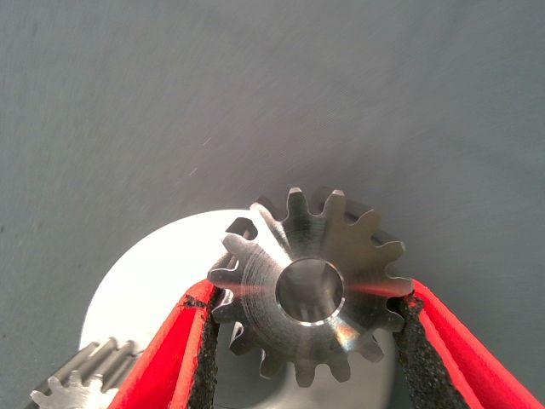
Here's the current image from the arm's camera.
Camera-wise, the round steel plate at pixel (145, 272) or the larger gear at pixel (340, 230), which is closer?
The larger gear

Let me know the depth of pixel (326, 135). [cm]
14.9 cm

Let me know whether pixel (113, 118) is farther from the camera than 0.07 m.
Yes

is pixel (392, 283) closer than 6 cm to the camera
No

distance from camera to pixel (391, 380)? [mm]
146 mm

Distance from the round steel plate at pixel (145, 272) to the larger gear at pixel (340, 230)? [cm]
9.3 cm

